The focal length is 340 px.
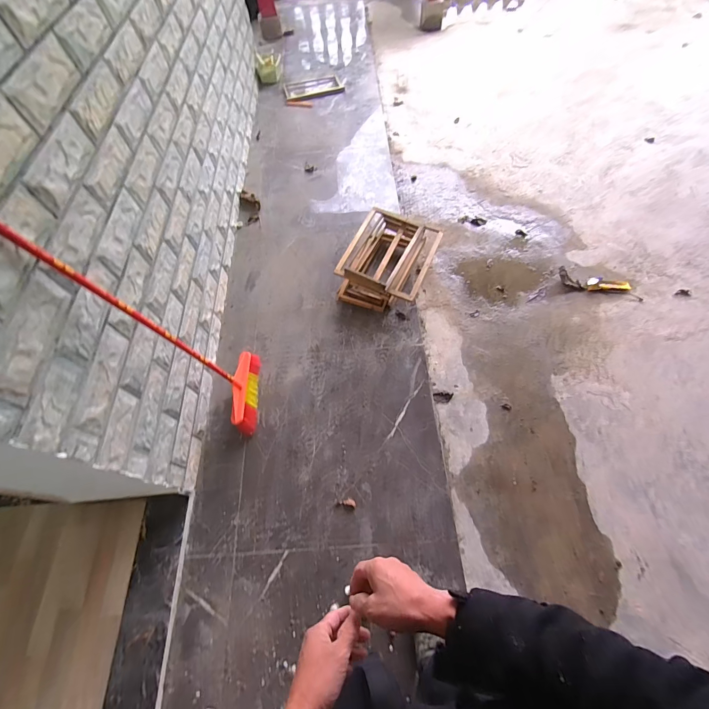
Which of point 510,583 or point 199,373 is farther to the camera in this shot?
point 199,373

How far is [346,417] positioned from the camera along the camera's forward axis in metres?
1.456

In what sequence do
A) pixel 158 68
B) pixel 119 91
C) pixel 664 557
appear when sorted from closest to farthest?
pixel 119 91 < pixel 664 557 < pixel 158 68

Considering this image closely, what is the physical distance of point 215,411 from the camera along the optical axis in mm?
1504

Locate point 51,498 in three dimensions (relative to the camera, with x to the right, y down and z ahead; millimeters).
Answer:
(-1121, 531, 1274)

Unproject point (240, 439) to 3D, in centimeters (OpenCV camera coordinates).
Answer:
(-47.1, 35.2, 142.5)

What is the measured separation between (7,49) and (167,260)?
0.628 m

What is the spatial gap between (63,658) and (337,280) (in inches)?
70.01

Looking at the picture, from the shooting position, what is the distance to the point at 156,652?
112.5 centimetres

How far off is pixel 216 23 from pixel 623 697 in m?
3.060

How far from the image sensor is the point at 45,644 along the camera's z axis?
1154 millimetres

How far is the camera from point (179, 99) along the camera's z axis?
1.520 metres

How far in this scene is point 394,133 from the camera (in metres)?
2.464

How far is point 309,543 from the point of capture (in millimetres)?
1247

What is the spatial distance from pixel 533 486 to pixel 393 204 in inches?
65.44

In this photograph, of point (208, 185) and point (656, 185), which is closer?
point (208, 185)

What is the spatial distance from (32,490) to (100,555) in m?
0.335

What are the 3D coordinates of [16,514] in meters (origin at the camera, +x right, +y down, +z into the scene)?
(-1.326, 0.627, 1.352)

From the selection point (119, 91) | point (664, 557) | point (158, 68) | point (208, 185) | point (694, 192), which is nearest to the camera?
point (119, 91)

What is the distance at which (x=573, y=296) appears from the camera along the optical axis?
67.69 inches

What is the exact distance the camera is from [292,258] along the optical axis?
1.913m

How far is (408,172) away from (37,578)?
2700 millimetres

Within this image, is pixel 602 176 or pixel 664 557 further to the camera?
pixel 602 176
